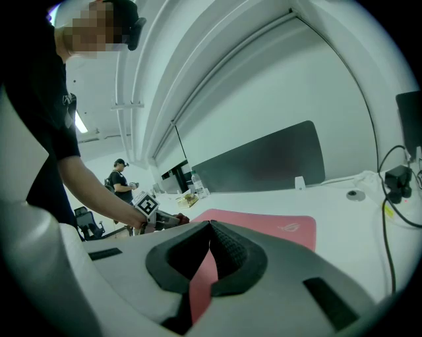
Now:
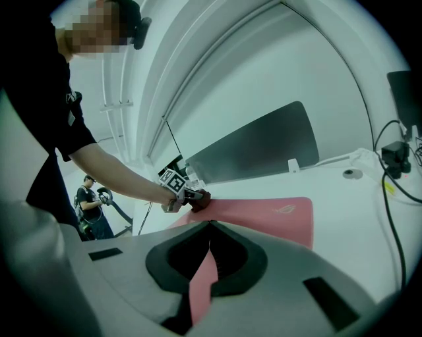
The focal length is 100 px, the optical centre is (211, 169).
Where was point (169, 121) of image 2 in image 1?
[178, 126]
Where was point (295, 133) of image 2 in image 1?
[304, 152]
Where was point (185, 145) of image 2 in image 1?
[192, 152]
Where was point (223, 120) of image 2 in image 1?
[232, 131]
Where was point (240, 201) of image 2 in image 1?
[245, 215]
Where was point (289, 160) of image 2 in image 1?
[296, 178]
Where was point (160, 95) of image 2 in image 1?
[171, 99]
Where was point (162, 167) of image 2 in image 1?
[166, 170]
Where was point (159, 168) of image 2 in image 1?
[163, 171]
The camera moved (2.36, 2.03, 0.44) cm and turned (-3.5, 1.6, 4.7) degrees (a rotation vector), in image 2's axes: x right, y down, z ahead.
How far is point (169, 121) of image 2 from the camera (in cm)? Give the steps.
Same point in image 1: (178, 126)
Lens distortion: too large to triangulate
Estimated depth ≈ 123.5 cm
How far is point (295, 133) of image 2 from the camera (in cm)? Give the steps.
Same point in image 1: (304, 152)
Lens distortion: too large to triangulate
Estimated depth ≈ 28.6 cm
